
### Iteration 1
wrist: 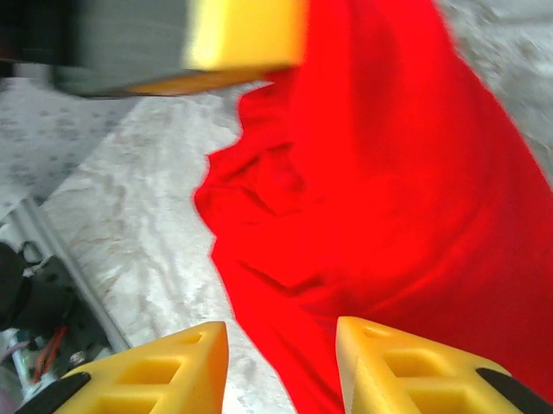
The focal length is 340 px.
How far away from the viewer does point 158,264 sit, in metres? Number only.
0.424

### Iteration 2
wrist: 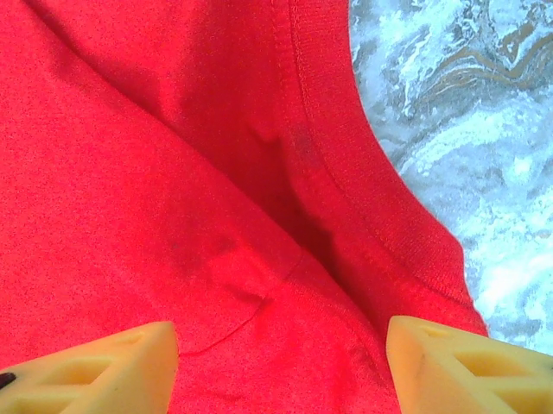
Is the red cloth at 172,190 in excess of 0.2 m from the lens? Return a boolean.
False
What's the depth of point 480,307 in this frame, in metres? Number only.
0.128
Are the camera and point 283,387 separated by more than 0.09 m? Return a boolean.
True

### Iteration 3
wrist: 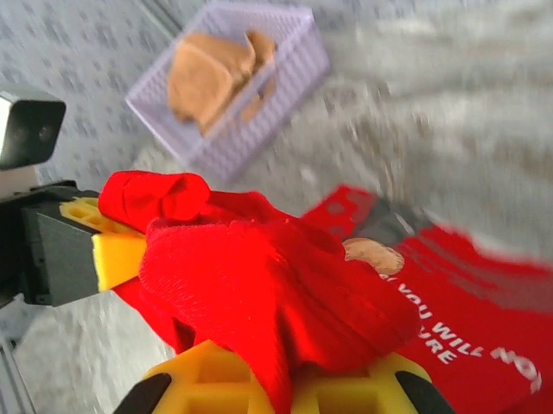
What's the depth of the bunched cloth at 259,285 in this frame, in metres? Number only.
0.063
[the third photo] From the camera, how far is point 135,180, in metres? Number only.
0.177
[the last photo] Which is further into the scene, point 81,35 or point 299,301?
point 81,35
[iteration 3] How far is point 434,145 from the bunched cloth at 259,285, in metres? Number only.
0.325
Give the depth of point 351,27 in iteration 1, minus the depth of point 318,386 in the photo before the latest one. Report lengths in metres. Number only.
-0.032
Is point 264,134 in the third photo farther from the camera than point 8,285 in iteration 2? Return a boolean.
True
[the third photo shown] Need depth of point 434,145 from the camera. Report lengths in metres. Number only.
0.335
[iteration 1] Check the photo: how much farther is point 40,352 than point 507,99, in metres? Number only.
0.071
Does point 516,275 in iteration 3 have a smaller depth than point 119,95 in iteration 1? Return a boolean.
False
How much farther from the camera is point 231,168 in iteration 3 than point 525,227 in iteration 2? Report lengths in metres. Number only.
0.340
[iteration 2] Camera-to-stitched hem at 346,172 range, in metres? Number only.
0.110
